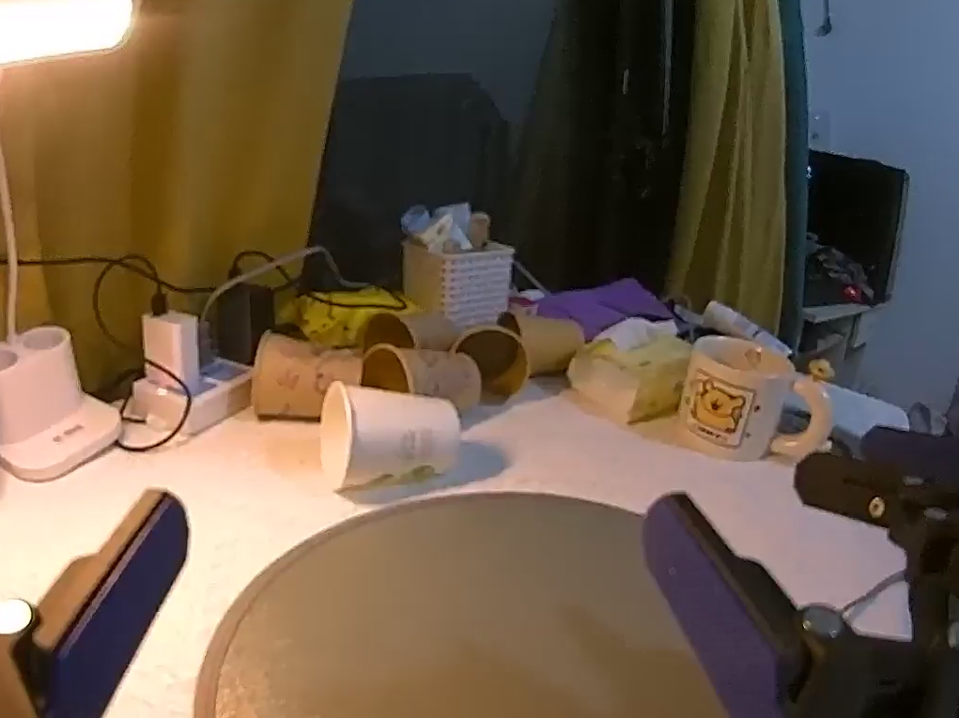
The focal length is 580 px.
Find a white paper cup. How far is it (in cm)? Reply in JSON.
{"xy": [376, 435], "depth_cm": 35.7}
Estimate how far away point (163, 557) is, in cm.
9.3
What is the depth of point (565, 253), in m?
1.280
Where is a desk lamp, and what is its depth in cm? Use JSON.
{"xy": [47, 426], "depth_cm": 37.3}
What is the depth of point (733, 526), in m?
0.345
